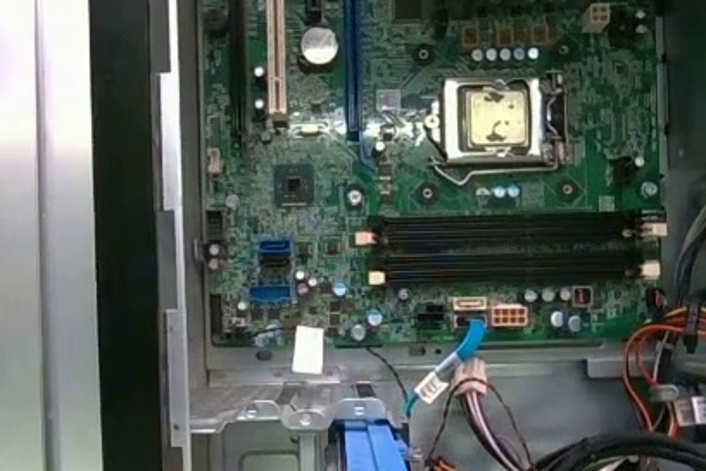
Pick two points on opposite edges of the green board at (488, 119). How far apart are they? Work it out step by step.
True size ≈ 24.9 cm
Opposite edges: (202, 123), (656, 117)
Size in pixels = sqrt((656 - 202)^2 + (123 - 117)^2) = 454 px
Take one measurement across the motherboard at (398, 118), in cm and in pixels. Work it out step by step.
True size ≈ 24.9 cm
Opposite edges: (202, 122), (656, 115)
Size in pixels = sqrt((656 - 202)^2 + (122 - 115)^2) = 454 px
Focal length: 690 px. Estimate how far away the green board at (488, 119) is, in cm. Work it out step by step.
Distance = focal length * true size / size in pixels = 690 * 24.9 / 454 = 37.8 cm
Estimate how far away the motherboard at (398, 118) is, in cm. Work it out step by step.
Distance = focal length * true size / size in pixels = 690 * 24.9 / 454 = 37.8 cm
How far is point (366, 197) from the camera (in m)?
0.374
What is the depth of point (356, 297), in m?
0.373
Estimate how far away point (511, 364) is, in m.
0.381
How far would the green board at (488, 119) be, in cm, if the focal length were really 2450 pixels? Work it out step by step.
Distance = focal length * true size / size in pixels = 2450 * 24.9 / 454 = 134.4 cm
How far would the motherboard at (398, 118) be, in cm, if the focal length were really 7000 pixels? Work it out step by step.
Distance = focal length * true size / size in pixels = 7000 * 24.9 / 454 = 383.9 cm
